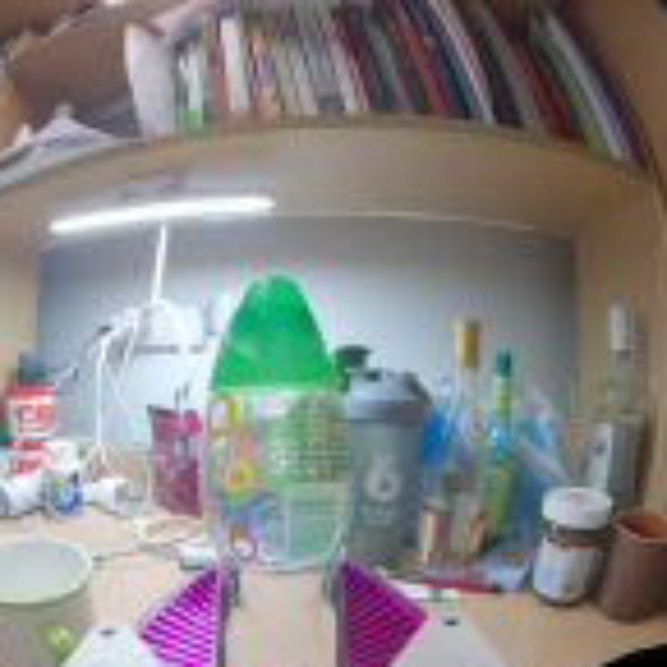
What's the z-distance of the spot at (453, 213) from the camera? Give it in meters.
~0.571 meters

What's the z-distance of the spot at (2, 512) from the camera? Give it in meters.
~0.371 meters

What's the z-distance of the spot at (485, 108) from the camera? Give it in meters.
~0.343 meters

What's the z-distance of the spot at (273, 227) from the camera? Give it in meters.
~0.724 meters

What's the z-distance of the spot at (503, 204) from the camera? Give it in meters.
~0.511 meters

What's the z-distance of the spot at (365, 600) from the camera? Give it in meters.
~0.102 meters

